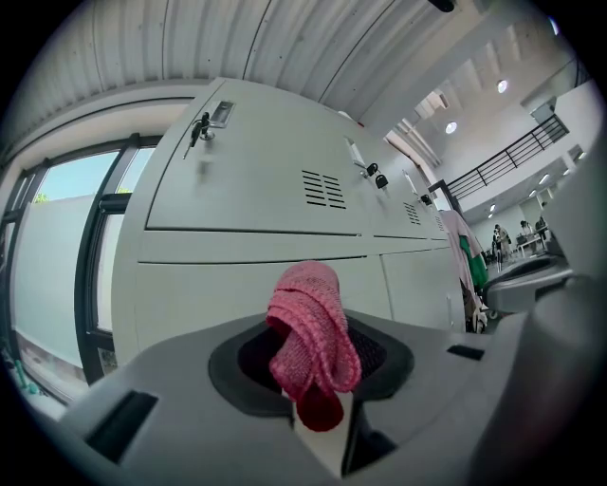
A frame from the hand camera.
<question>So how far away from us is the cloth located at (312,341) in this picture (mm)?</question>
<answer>About 63 mm</answer>
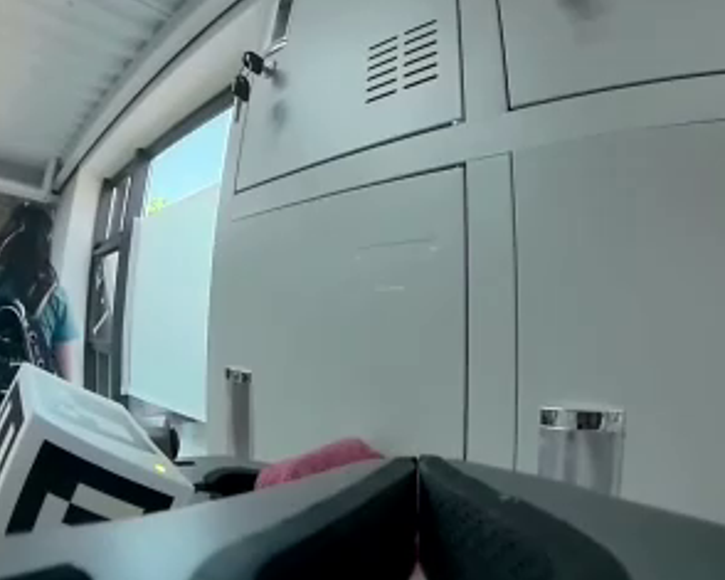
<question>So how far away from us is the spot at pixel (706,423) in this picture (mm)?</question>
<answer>About 128 mm</answer>
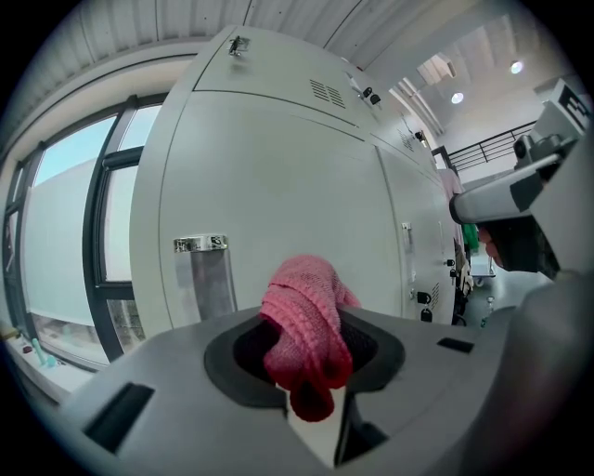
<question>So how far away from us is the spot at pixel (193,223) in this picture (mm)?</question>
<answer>About 95 mm</answer>
